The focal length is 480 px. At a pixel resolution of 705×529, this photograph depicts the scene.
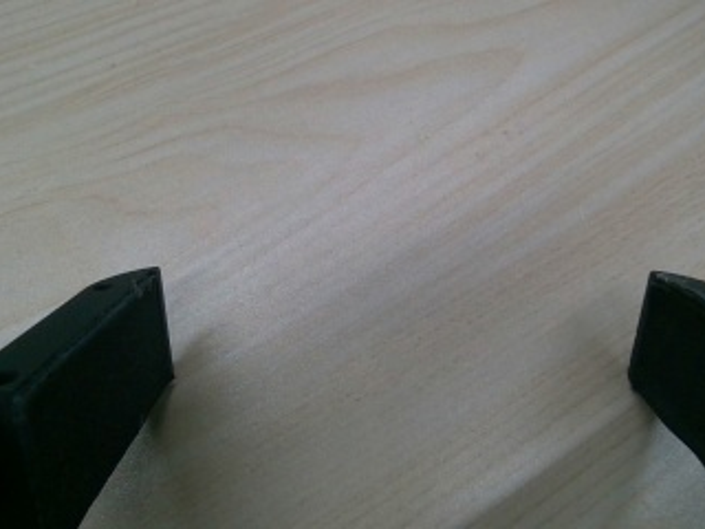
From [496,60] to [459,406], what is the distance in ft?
0.321

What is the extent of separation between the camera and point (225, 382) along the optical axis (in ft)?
0.318

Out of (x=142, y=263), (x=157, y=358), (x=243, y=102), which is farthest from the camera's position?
(x=243, y=102)

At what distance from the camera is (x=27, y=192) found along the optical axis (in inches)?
4.67

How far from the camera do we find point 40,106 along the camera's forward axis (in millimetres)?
131

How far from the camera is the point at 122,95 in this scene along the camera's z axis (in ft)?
0.435

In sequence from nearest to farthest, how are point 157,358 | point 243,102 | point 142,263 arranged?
point 157,358, point 142,263, point 243,102

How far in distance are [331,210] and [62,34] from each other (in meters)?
0.105

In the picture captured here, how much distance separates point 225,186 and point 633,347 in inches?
3.78

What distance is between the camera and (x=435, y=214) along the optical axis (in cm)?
11.3

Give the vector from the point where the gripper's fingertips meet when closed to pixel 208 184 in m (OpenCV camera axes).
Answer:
(-0.046, -0.027, 0.005)

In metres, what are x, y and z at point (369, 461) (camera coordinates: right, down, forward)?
(0.003, 0.037, 0.090)

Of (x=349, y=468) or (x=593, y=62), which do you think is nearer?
(x=349, y=468)

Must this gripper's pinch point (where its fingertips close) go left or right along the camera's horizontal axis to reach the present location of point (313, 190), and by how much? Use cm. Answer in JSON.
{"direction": "left", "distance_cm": 2.0}

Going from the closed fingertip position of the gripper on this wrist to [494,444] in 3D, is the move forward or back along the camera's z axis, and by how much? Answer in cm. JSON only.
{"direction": "back", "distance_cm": 2.3}

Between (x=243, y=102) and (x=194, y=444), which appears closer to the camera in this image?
(x=194, y=444)

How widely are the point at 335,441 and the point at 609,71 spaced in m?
0.123

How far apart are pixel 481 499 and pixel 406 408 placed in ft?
0.068

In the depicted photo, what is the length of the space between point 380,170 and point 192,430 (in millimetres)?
72

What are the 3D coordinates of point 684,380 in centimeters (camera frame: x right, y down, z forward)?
(5.2, 1.8, 7.4)

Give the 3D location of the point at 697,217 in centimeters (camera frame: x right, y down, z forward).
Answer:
(8.2, -1.1, 11.2)

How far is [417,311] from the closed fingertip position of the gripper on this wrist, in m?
0.011

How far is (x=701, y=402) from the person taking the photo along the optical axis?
0.071 meters

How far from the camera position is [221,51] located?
5.49 inches

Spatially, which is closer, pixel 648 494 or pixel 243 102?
pixel 648 494

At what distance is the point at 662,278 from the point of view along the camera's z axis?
7.7 cm

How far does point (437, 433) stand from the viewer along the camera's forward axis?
9.2 cm
